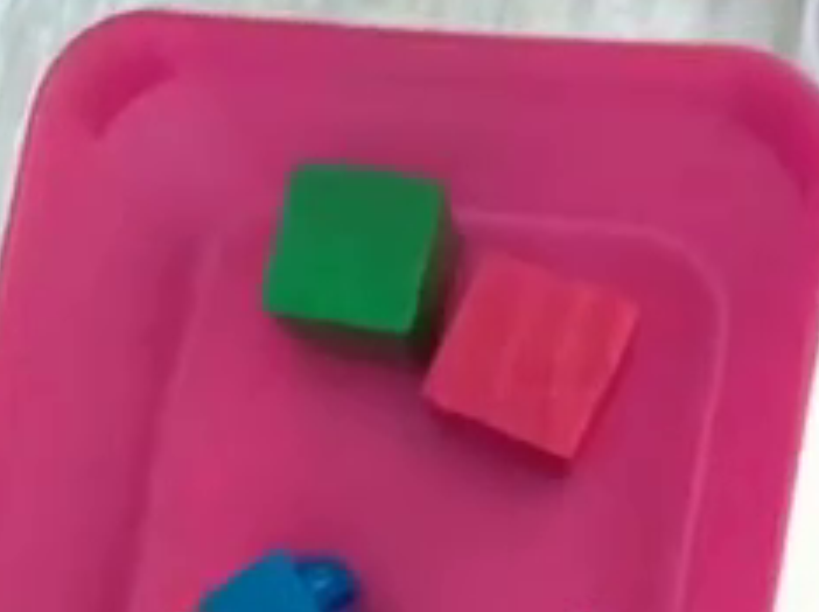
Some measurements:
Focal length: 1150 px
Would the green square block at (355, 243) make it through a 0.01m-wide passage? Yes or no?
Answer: No.
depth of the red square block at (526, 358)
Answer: 0.207m.
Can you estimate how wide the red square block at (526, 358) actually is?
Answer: 0.032m.
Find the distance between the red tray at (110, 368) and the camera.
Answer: 0.233m.
